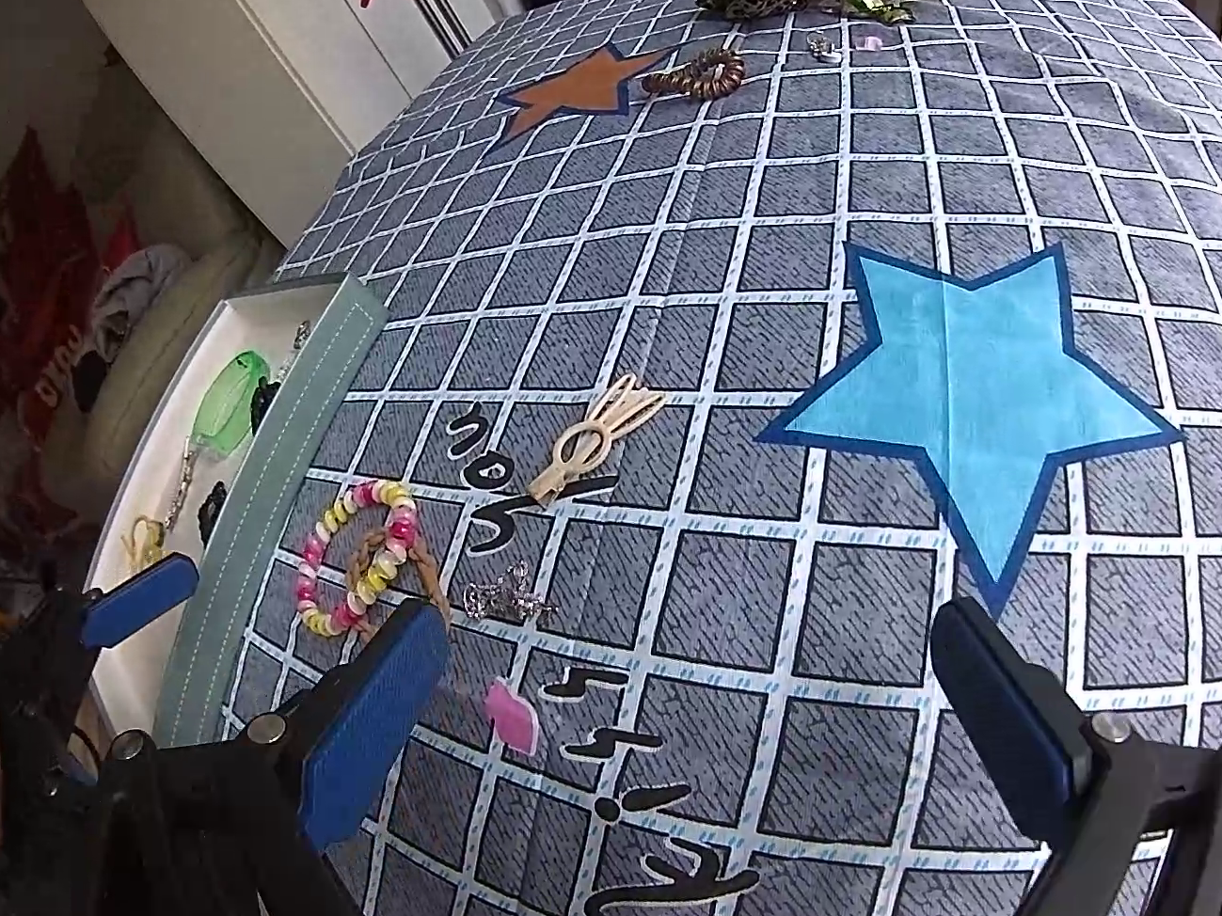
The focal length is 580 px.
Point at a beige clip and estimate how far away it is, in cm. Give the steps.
Position in the image: (626, 406)
Endpoints: (532, 496), (645, 388)
Size in the image = √((645 − 532)² + (496 − 388)²) = 156 px
True size ≈ 5.3 cm
Distance = focal length × true size / size in the image = 580 × 5.3 / 156 = 19.7 cm
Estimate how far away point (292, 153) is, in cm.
72.0
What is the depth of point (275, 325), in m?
0.325
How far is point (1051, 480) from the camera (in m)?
0.142
